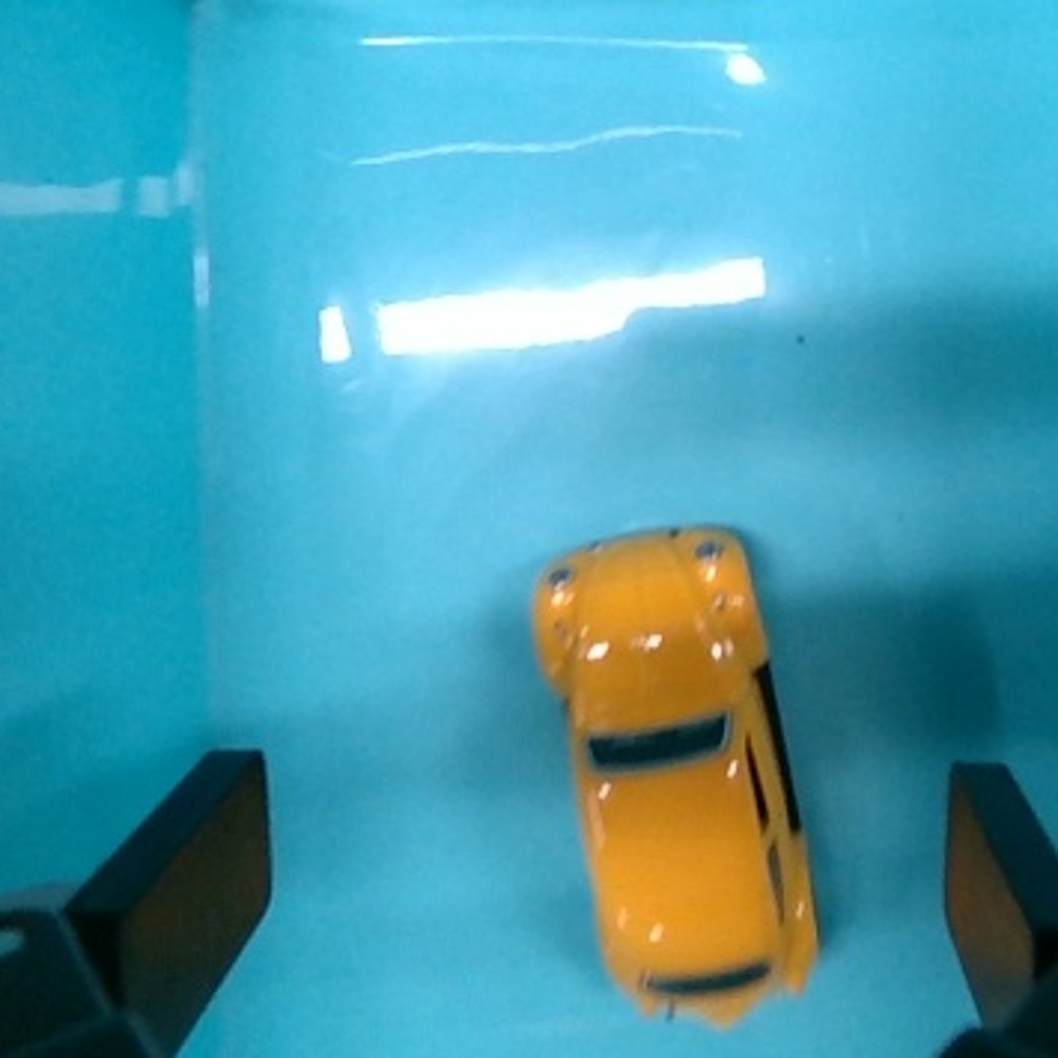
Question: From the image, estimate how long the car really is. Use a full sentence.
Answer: The physical length of the car comes to roughly 104 millimeters.

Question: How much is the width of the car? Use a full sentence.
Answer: Width-wise, the car comes in at 43 millimeters.

